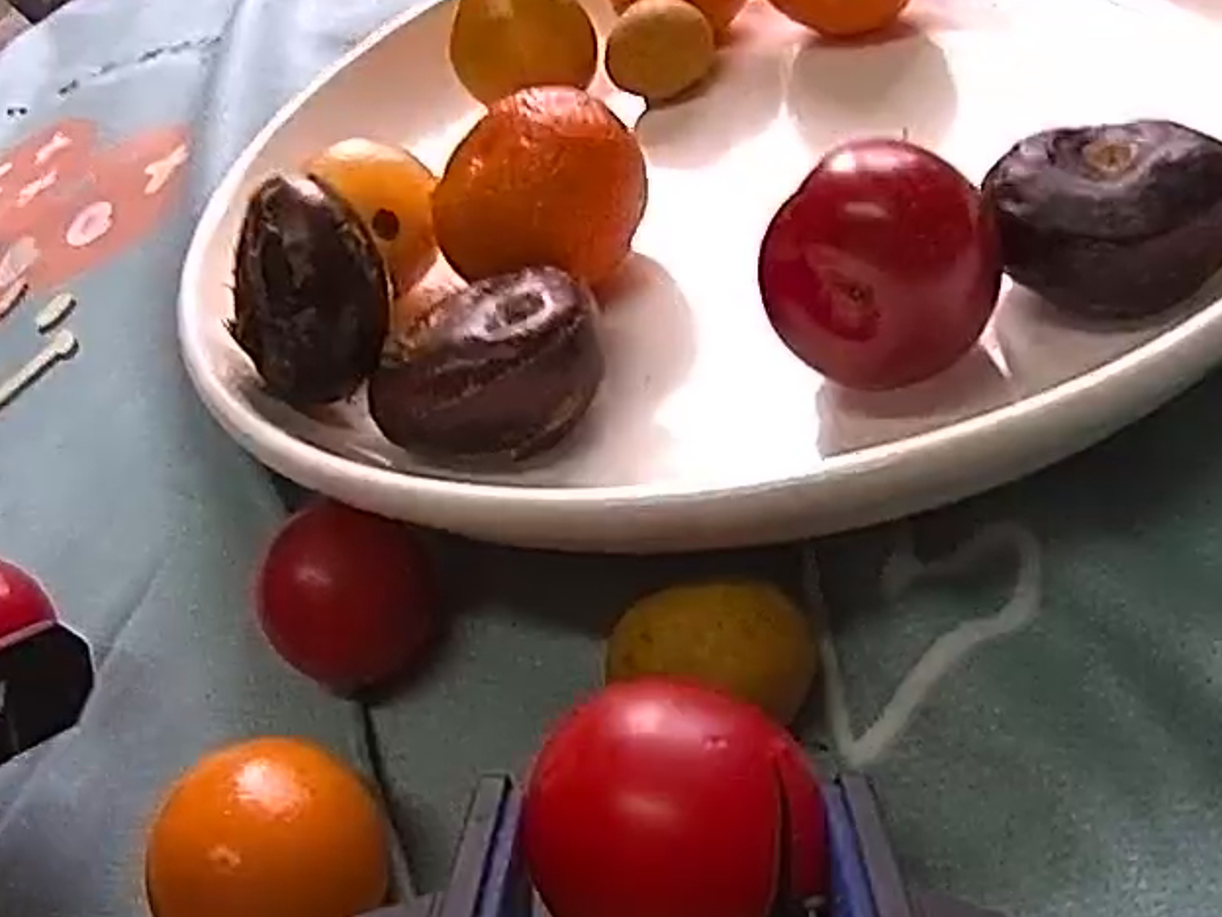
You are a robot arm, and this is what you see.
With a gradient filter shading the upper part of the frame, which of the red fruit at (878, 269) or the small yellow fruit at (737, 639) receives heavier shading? the red fruit
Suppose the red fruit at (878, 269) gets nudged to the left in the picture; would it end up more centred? yes
